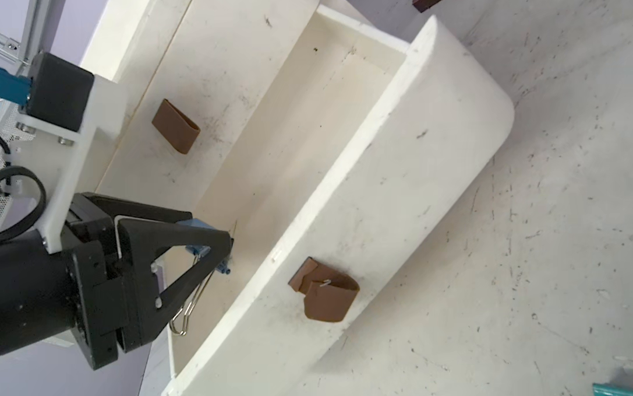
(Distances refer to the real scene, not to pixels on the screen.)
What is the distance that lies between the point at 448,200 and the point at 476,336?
100 mm

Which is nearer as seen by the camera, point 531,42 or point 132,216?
point 132,216

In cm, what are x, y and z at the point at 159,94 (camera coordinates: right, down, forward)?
(-11.4, -6.9, 26.8)

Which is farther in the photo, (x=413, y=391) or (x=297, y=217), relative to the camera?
(x=413, y=391)

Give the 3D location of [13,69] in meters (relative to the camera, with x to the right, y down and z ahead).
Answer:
(-0.600, -0.236, 0.700)

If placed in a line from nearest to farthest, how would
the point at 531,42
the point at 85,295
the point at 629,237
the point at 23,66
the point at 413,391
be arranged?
the point at 85,295 < the point at 629,237 < the point at 413,391 < the point at 531,42 < the point at 23,66

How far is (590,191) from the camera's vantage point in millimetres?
265

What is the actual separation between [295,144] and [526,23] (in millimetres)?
210

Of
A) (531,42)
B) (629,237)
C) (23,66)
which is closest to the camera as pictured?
(629,237)

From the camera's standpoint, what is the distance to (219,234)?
0.250 metres

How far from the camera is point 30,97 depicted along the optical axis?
0.573 feet

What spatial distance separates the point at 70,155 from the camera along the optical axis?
0.186m

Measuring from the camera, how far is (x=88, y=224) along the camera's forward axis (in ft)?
0.665

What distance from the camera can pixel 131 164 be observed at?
0.284 m

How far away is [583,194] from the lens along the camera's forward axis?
267 mm

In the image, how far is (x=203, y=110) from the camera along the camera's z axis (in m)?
0.285

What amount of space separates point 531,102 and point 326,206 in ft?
0.665

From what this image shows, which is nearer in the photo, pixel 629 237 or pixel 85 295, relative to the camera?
pixel 85 295

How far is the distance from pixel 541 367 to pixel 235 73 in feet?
0.855

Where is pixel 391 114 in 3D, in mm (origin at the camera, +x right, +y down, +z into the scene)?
(34, -37, 195)

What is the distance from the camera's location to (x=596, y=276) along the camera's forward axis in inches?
9.64

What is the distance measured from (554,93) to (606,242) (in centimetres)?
11.2

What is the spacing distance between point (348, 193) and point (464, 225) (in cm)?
14.8
